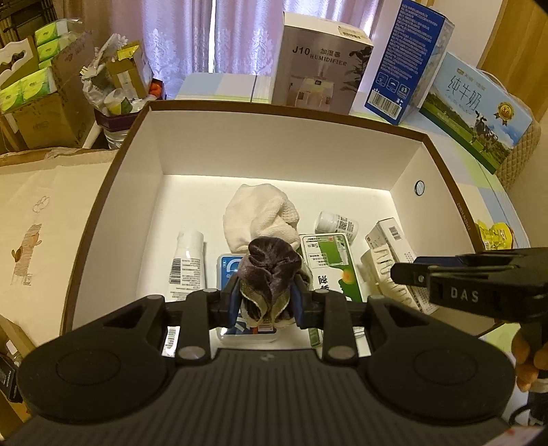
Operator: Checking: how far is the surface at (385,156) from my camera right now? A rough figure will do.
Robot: 0.30 m
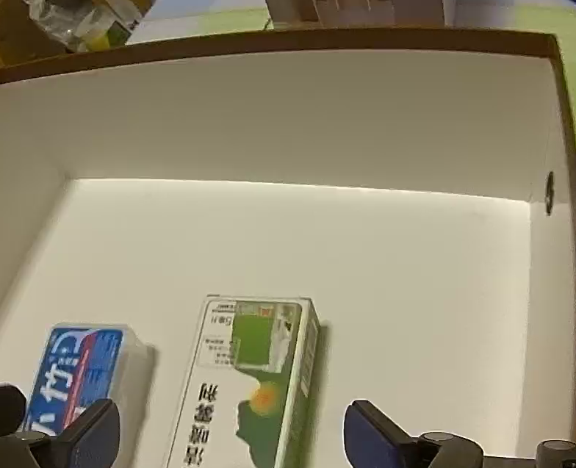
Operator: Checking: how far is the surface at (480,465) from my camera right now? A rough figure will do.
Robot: 0.08 m
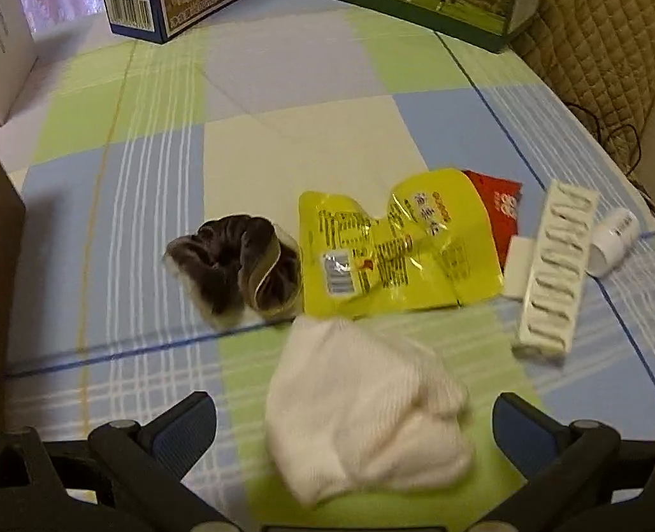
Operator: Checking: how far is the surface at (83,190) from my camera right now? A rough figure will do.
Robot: 0.29 m
